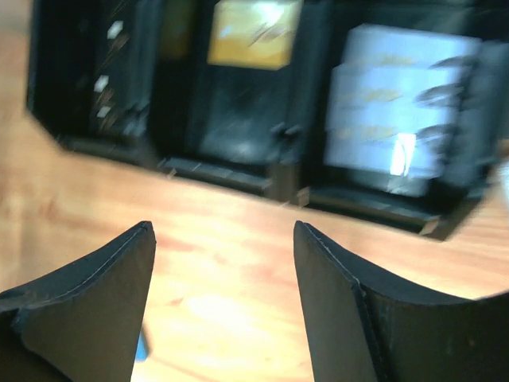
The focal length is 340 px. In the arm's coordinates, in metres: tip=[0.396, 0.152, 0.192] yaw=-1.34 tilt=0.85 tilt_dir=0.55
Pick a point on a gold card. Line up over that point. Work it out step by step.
Gold card: at (253, 24)
Going straight down, the gripper lands at: (273, 199)
Error right in the image ≈ -0.025 m
Error up in the image ≈ 0.149 m
Image right, in the arm's axes = (cos(yaw), sin(yaw)) = (cos(-1.34), sin(-1.34)) = (0.229, -0.973)
Image up, in the arm's axes = (-sin(yaw), cos(yaw)) = (0.973, 0.229)
Move = error right * image right + error up * image up = -0.025 * (0.229, -0.973) + 0.149 * (0.973, 0.229) = (0.139, 0.058) m
Goal = tip + move = (0.396, 0.152) + (0.139, 0.058) = (0.535, 0.210) m
Distance to move = sqrt(0.139^2 + 0.058^2) = 0.151 m
Lined up to begin with (within 0.02 m)? 0.151 >= 0.02, so no
